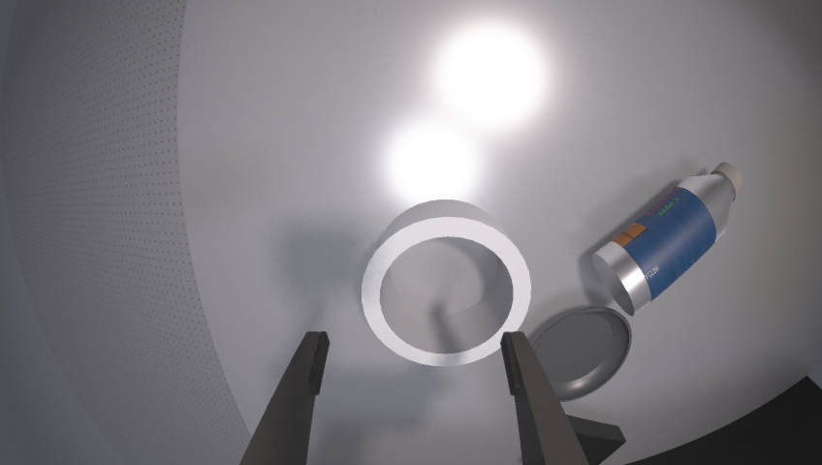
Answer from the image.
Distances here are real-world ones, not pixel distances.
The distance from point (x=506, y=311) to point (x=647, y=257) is 9.8 centimeters.
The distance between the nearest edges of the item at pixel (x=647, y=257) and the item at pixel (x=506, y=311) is 5.7 centimeters.
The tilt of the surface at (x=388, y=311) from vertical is 0 degrees.
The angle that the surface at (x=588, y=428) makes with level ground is 90 degrees.
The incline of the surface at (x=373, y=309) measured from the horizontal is 0 degrees.
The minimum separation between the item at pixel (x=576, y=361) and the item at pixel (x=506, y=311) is 4.1 centimeters.
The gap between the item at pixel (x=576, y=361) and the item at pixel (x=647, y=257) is 0.7 centimeters.
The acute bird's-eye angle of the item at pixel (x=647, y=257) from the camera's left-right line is 37 degrees.
